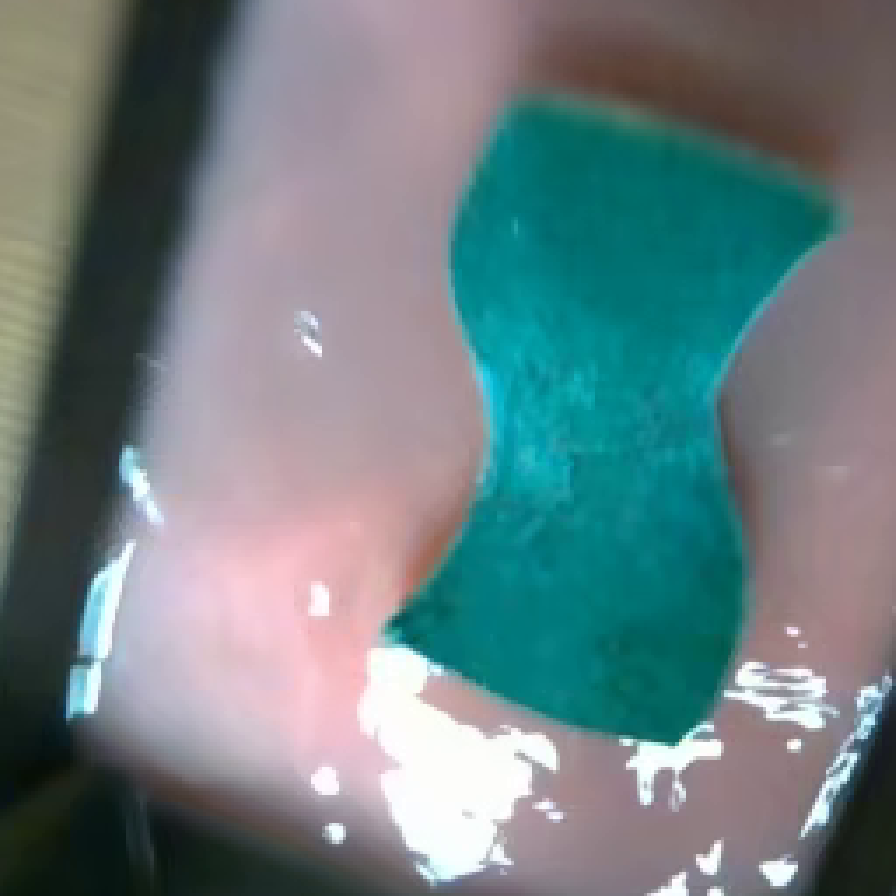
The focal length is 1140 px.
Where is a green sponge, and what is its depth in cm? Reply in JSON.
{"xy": [603, 425], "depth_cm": 21.4}
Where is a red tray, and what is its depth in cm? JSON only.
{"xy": [274, 211], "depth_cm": 24.1}
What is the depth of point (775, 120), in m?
0.226
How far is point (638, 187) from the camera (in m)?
0.205
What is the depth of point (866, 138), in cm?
22.5
